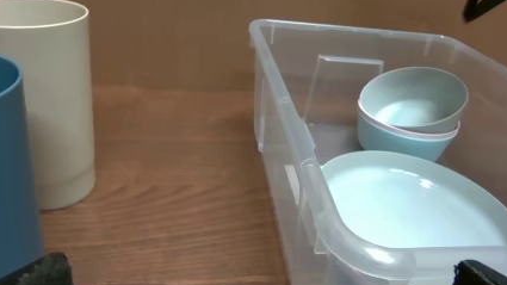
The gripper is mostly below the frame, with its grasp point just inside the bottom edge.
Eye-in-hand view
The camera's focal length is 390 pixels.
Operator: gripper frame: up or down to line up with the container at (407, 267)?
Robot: Down
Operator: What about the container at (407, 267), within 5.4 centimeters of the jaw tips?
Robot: Nope
